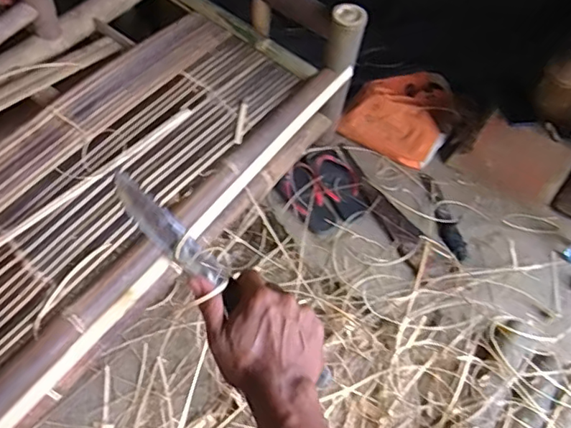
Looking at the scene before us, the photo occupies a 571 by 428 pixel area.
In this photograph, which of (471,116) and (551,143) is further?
(471,116)

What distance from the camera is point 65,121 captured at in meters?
1.19

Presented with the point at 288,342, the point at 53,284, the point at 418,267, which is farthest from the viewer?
the point at 418,267

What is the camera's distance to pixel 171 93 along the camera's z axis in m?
1.26

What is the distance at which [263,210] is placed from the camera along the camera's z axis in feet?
4.83

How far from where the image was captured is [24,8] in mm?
1195

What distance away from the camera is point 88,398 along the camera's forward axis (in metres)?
1.24

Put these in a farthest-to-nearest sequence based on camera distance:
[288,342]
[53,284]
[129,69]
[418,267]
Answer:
[418,267]
[129,69]
[53,284]
[288,342]

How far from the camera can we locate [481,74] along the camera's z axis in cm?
145.1

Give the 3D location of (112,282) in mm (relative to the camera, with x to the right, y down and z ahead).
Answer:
(-338, 134, 1047)

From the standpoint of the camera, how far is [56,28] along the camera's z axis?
1.27 m

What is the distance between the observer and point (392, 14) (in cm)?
154.7

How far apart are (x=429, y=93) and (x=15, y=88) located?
1.10m

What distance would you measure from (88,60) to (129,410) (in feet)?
2.73

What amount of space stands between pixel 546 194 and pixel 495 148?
0.624ft

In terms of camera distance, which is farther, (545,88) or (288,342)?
(545,88)

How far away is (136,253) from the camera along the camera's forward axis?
41.85 inches

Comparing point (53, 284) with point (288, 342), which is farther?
point (53, 284)

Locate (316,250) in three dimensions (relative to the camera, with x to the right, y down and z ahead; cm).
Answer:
(8.0, 9.5, 142.3)

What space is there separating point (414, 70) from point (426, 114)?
0.14m

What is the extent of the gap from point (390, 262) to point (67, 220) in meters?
0.79

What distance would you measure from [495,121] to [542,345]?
1.810ft

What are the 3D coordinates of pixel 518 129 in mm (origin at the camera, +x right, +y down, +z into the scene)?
(574, -208, 1368)
